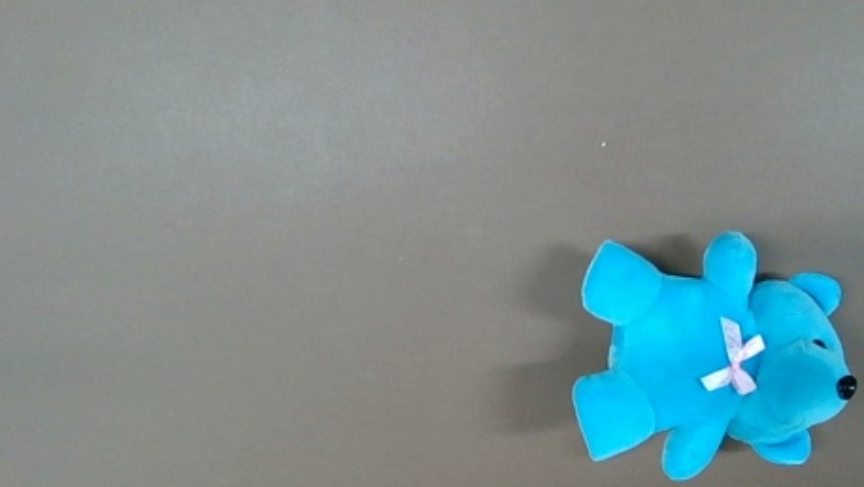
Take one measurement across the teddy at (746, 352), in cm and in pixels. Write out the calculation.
True size ≈ 16.0 cm
Edge pixels: (609, 364), (842, 344)
Apparent size = sqrt((842 - 609)^2 + (364 - 344)^2) = 234 px
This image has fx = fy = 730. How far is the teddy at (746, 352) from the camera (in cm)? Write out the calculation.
Depth = focal length * true size / apparent size = 730 * 16.0 / 234 = 49.9 cm
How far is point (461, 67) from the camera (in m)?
0.520
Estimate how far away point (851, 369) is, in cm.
57.5
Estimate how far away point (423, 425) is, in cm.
56.8
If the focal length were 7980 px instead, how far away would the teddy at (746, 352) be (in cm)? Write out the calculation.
Depth = focal length * true size / apparent size = 7980 * 16.0 / 234 = 545.6 cm
